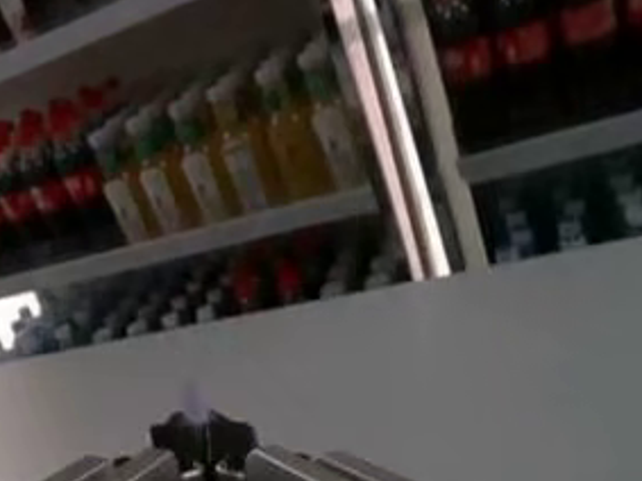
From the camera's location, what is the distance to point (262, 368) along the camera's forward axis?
1.708 ft

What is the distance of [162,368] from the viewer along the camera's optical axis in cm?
56.6

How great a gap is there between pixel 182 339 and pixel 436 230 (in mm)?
479

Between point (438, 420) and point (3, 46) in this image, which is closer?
point (438, 420)

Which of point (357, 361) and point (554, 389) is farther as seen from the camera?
point (357, 361)

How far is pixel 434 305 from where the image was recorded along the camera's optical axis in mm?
532

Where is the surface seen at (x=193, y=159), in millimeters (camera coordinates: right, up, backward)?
(-197, 123, -1148)

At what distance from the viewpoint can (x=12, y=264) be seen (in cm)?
130.9

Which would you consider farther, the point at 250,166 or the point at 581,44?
the point at 250,166

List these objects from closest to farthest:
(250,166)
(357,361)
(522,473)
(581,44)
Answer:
(522,473) < (357,361) < (581,44) < (250,166)

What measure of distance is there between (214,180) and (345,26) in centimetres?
35.3

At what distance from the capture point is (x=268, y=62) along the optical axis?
112.2 cm

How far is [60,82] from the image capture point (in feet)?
5.004

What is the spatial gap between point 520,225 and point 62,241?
74.4 cm

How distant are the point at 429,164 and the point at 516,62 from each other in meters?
0.162

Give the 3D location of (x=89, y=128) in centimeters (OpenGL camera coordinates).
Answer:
(-38.8, 18.9, -122.5)

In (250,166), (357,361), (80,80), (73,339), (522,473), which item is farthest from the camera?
(80,80)

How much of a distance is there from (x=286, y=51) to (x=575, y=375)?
0.853 metres

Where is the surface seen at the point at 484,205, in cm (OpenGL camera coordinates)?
(24.8, 5.4, -124.8)

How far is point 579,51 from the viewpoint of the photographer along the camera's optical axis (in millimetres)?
999

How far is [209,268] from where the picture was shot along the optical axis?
4.725 feet

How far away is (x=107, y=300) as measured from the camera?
1.462 metres

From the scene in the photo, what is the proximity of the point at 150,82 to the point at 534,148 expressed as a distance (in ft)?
2.446
